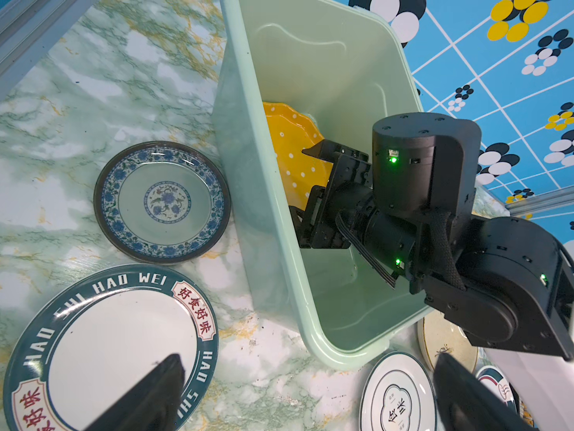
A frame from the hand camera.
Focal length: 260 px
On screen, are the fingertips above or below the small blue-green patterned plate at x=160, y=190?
In the 2D image, the fingertips are below the small blue-green patterned plate at x=160, y=190.
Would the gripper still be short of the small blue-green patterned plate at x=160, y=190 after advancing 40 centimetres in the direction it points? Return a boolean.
false
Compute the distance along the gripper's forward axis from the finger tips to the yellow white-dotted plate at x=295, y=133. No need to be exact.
I'd say 41 centimetres.
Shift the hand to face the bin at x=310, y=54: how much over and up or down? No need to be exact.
It needs 1 centimetre to the right and 12 centimetres up.
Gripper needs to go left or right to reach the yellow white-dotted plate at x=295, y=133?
left
